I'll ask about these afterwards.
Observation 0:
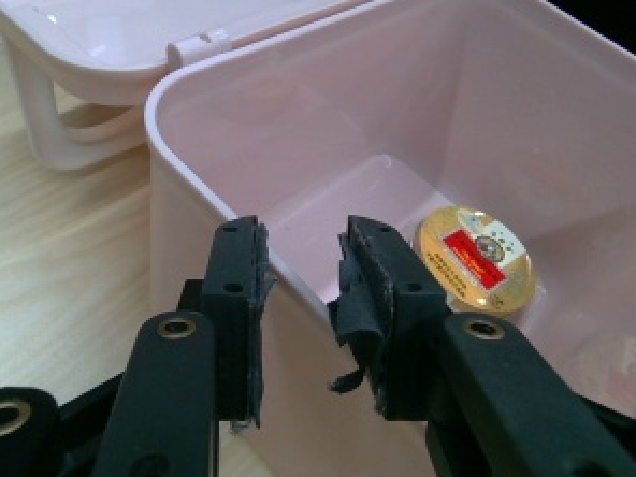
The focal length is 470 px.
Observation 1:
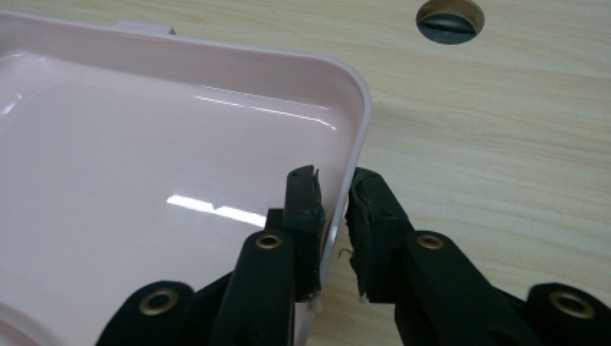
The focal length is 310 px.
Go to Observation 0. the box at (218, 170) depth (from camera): 19cm
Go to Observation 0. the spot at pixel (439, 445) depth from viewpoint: 7cm
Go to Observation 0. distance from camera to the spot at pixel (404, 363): 8cm
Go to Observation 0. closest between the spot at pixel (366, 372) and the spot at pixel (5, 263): the spot at pixel (366, 372)
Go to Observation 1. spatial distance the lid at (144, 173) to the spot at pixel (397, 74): 18cm
